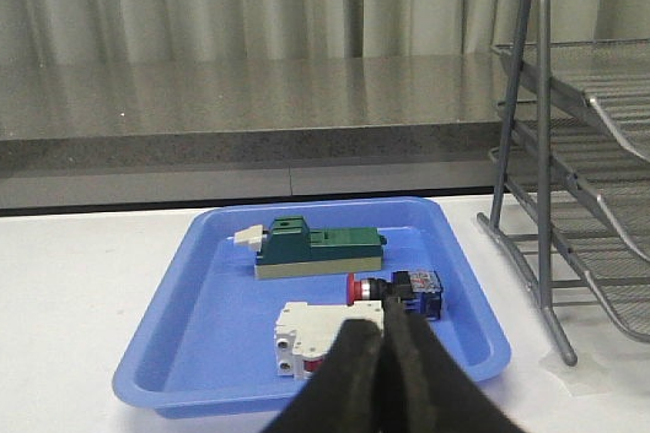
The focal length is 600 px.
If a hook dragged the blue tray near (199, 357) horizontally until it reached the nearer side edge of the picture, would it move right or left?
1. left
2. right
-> 1
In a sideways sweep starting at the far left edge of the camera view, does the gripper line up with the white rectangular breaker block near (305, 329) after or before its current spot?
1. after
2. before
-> 2
